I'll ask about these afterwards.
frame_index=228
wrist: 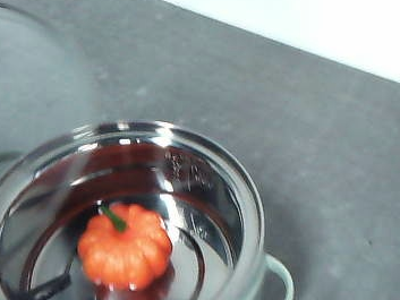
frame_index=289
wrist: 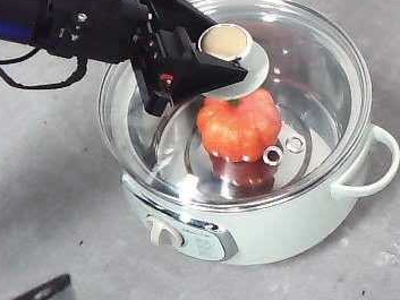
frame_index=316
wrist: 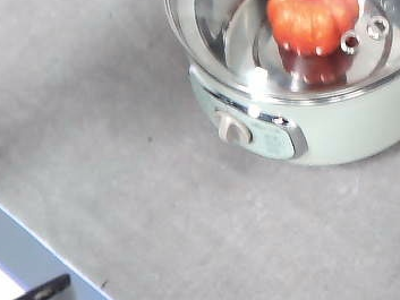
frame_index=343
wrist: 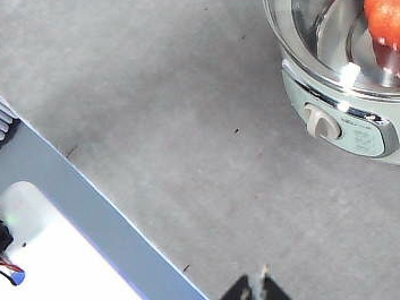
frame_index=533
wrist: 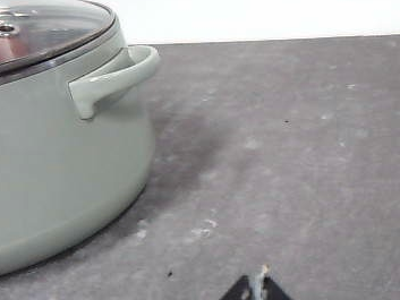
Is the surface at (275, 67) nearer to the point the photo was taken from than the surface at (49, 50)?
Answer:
no
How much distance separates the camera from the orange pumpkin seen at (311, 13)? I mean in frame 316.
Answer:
approx. 0.445 m
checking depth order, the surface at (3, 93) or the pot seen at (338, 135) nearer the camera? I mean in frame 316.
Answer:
the pot seen at (338, 135)
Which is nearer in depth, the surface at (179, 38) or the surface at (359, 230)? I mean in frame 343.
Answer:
the surface at (359, 230)
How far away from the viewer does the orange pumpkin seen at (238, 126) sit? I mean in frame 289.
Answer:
approx. 0.483 m
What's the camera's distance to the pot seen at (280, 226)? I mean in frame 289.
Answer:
approx. 0.424 m
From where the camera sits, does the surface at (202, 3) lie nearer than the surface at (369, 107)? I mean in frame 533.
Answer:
no
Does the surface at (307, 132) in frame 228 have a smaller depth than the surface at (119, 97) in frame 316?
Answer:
no
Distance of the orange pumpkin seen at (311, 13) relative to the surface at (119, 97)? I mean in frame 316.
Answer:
approx. 0.247 m
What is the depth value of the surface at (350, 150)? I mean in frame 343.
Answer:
approx. 0.441 m
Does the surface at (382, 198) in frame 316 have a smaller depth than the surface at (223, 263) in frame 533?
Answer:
no
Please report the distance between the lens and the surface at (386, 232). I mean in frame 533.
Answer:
approx. 0.333 m
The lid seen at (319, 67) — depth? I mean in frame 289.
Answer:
approx. 0.514 m
